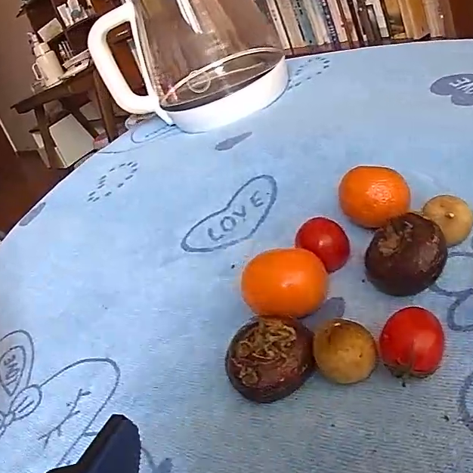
**If this photo were mirrored top-to-bottom, would the red tomato at (411,341) appear on the left or right of the dark mangosteen?**
Right.

**If I exchange the positions of the dark mangosteen and the red tomato at (411,341), which way does the red tomato at (411,341) travel in this photo, left or right?**
Left.

